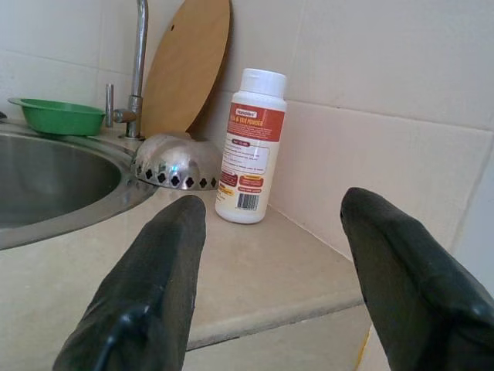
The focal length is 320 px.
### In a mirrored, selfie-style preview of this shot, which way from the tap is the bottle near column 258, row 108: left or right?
Left

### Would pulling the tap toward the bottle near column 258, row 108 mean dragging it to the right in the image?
Yes

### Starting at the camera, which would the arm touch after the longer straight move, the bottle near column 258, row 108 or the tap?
The tap

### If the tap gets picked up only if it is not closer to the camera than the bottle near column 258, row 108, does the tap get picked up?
Yes

